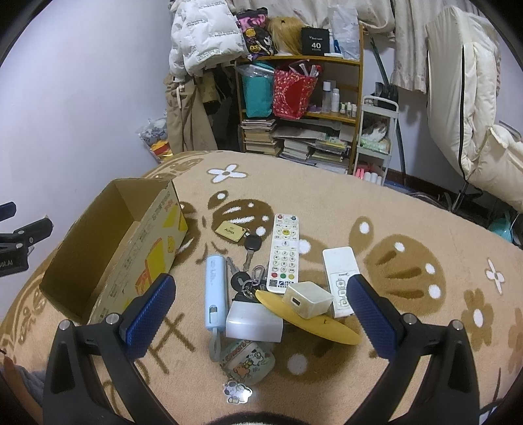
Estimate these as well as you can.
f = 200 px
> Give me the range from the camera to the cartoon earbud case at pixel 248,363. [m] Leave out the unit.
0.175
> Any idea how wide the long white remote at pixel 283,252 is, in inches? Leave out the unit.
1.6
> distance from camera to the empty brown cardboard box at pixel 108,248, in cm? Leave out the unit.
29.2
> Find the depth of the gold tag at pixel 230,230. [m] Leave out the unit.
0.344
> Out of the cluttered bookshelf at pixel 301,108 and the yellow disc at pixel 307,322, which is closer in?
yellow disc
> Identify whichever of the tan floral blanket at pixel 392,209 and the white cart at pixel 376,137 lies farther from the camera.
white cart
